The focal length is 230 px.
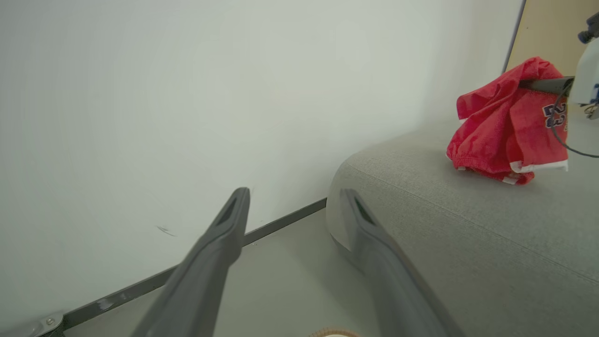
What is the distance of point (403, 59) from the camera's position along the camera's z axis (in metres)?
0.900

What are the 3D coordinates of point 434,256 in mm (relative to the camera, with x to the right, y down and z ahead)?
(251, 144, 421)

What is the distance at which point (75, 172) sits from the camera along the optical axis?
1.584ft

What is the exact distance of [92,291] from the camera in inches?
23.04

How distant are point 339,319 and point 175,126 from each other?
2.135 ft

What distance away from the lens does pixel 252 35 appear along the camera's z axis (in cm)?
57.5

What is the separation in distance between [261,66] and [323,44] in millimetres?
215

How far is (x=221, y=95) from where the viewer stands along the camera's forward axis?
0.596 m

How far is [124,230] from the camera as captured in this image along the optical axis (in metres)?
0.583

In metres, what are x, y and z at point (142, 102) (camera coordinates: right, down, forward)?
(-0.359, -0.175, 0.508)

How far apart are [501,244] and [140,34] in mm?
775

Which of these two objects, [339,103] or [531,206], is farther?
[339,103]

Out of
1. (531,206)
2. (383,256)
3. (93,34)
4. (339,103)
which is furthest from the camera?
(339,103)

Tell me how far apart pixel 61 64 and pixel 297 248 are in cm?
76.7

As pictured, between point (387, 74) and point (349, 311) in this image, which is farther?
point (387, 74)

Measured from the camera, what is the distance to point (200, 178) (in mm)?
652

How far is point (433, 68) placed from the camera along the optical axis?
3.379 ft

